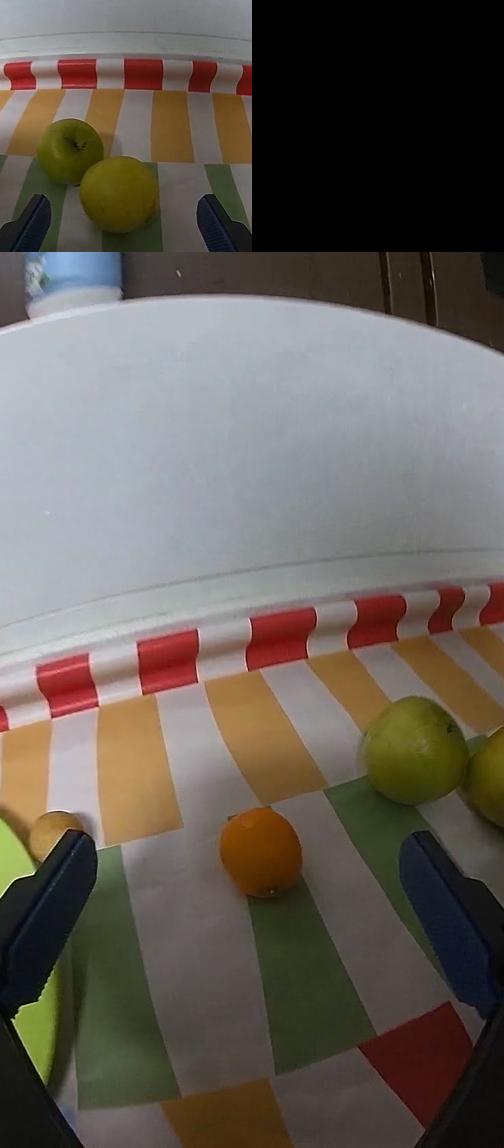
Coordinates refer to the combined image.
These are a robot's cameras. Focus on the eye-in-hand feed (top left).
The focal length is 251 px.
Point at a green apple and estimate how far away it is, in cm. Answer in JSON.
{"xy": [70, 150], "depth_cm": 16.6}
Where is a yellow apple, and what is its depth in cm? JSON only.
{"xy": [118, 194], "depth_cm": 13.9}
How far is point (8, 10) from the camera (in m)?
0.254
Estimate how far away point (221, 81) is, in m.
0.273
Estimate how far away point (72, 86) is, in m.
0.294
